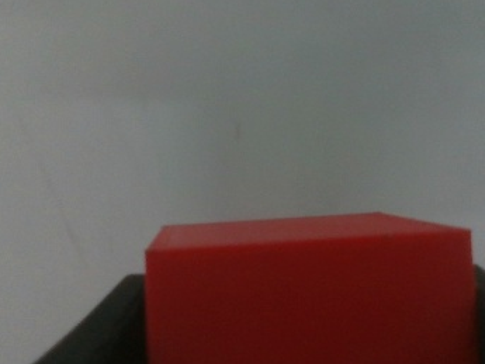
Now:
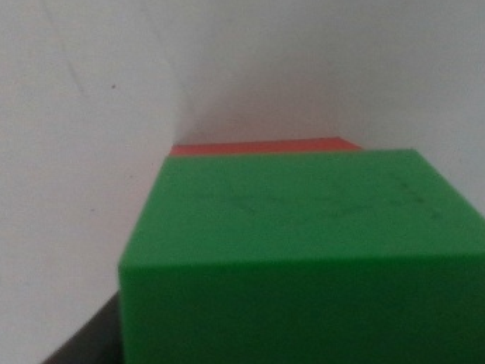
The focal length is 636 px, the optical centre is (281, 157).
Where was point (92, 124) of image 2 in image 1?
[87, 284]
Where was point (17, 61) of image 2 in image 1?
[15, 228]
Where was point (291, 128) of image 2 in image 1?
hidden
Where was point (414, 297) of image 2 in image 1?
moved
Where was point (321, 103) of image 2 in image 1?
hidden
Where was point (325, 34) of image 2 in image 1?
[303, 183]
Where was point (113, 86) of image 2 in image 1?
[107, 245]
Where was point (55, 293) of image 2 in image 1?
out of view
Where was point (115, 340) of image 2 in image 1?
on the gripper
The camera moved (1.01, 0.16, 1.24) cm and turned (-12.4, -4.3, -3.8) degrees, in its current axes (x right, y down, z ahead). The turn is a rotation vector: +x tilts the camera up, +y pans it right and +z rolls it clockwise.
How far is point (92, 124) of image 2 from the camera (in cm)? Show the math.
In image 1: (87, 284)
Lens distortion: small
Without the rotation = (87, 284) rotated by (12.4, 4.3, 3.8) degrees = (138, 133)
Shift in x = 138 - 92 = 46 px
Pixels from centre = 138 - 281 = -143 px
Depth = (focal length · move right - pixels from centre · move ahead) / shift = (636 · 1.01 - (-143) · 1.24) / 46 = (642.36 - (-177.32)) / 46 = 819.68 / 46 = 17.8 cm
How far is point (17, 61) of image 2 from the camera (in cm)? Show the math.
In image 1: (15, 228)
Lens distortion: small
Without the rotation = (15, 228) rotated by (12.4, 4.3, 3.8) degrees = (70, 74)
Shift in x = 70 - 17 = 53 px
Pixels from centre = 70 - 281 = -211 px
Depth = (focal length · move right - pixels from centre · move ahead) / shift = (636 · 1.01 - (-211) · 1.24) / 53 = (642.36 - (-261.64)) / 53 = 904 / 53 = 17.1 cm
